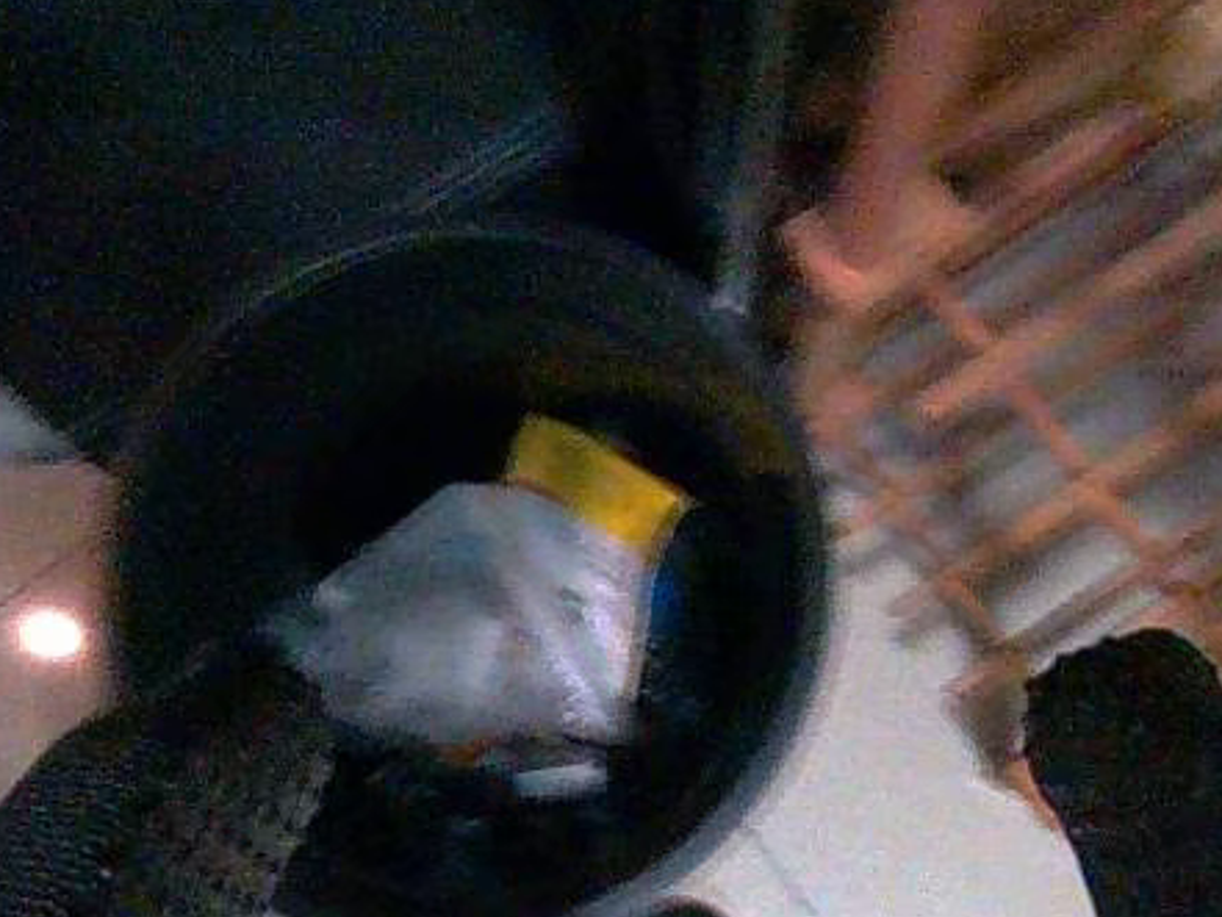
The width of the crumpled silvery wrapper is 11.6 cm.
In real life, the crumpled silvery wrapper is about 16.9 cm long.
The depth at the crumpled silvery wrapper is 50.5 cm.
